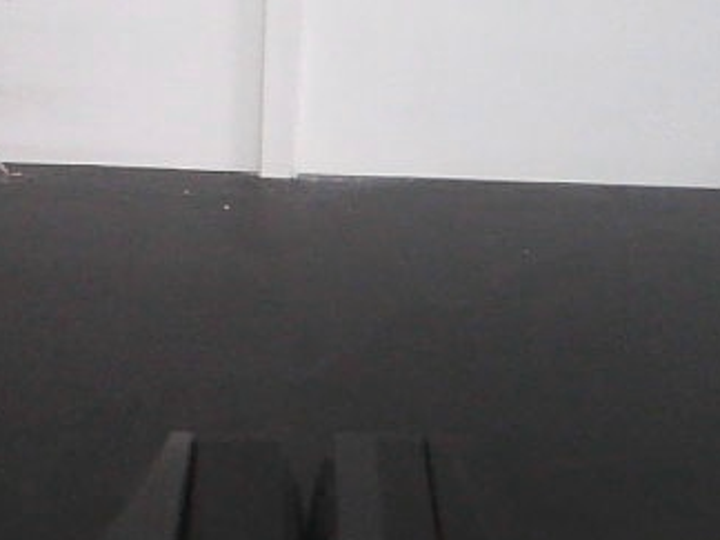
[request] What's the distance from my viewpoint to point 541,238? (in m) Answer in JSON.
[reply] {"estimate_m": 0.740}
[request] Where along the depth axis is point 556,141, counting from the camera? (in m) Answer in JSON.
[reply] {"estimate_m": 0.853}
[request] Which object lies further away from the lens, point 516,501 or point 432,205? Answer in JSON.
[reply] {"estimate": "point 432,205"}
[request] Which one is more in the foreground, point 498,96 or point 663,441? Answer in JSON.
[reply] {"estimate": "point 663,441"}
